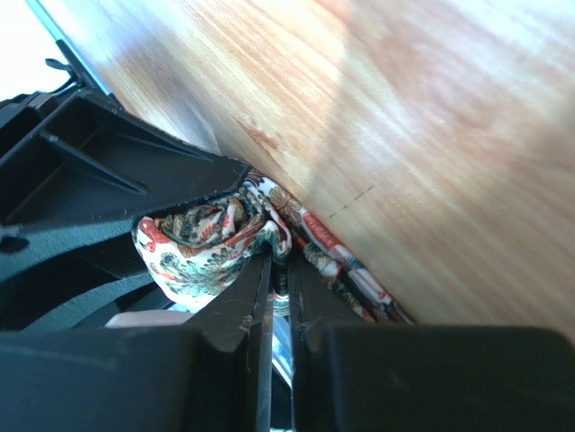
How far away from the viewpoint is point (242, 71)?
0.337 ft

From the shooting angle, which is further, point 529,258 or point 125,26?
point 125,26

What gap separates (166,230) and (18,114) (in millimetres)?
84

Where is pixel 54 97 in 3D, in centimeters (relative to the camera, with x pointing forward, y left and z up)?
(16.4, 9.6, 4.8)

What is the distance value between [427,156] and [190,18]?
81 mm

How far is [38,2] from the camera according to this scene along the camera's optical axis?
508 mm

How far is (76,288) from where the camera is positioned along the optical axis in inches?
6.57

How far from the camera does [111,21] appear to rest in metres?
0.202

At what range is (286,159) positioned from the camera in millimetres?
114

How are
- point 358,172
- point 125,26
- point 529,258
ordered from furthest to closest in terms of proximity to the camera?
point 125,26 → point 358,172 → point 529,258

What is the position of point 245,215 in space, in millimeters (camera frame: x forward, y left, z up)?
(134, 14, 0)

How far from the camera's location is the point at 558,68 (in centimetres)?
3.9

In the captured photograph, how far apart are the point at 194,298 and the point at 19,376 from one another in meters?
0.104

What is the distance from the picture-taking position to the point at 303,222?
0.126 meters

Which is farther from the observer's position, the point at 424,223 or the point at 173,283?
the point at 173,283

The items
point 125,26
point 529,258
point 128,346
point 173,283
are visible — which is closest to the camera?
point 128,346

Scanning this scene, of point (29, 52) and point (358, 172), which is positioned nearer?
point (358, 172)

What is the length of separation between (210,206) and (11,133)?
92 millimetres

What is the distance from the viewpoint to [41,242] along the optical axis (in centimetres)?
13.7

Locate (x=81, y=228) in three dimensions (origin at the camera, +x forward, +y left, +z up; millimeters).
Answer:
(137, 70, -4)

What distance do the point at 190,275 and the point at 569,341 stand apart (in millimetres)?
111

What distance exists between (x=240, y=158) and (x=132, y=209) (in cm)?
4.3

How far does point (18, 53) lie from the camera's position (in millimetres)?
692
